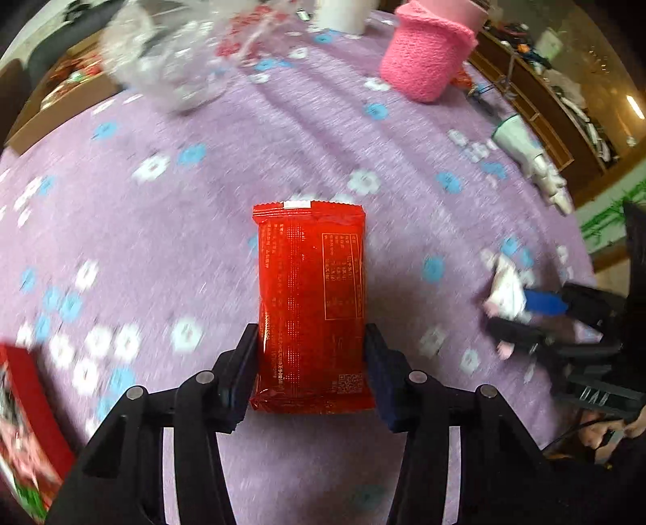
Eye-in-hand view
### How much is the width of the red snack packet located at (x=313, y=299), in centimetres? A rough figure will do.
5

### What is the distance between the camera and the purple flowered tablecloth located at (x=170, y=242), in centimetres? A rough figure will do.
13

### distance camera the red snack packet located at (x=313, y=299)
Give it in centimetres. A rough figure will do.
11

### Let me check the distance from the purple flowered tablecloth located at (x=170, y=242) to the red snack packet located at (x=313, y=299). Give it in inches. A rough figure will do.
4

